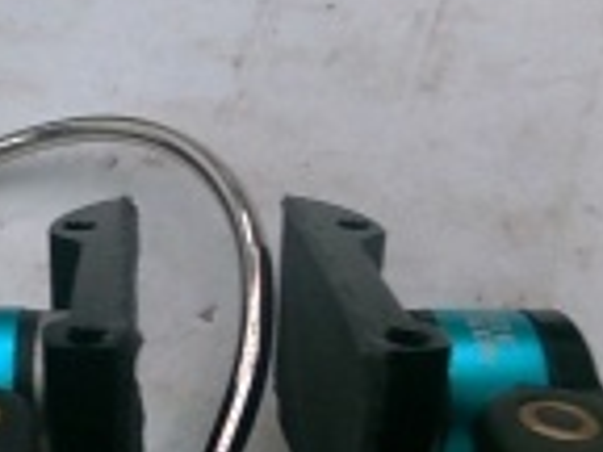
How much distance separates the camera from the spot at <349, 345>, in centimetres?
approx. 7.9 cm

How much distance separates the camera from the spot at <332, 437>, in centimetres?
approx. 8.4 cm

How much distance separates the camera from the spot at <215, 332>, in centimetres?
approx. 12.4 cm

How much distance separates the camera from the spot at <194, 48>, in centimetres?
approx. 14.8 cm

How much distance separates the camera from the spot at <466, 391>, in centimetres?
approx. 8.1 cm

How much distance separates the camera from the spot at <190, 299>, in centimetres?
approx. 12.7 cm

